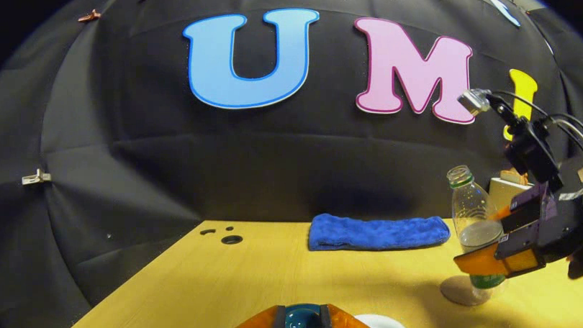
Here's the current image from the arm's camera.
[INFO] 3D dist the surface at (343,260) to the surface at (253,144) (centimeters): 36.7
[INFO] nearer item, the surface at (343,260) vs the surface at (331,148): surface at (343,260)
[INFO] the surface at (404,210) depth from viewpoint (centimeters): 58.5
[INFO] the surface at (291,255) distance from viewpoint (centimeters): 43.2
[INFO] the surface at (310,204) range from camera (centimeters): 60.5
